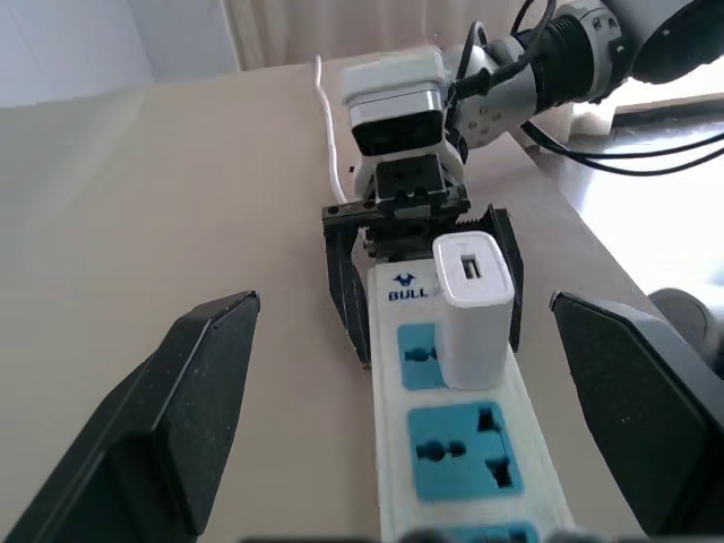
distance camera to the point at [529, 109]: 30 cm.
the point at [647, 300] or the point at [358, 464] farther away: The point at [647, 300].
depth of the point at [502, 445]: 15 cm.
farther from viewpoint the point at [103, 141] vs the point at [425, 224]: The point at [103, 141].
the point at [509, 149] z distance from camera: 38 cm.
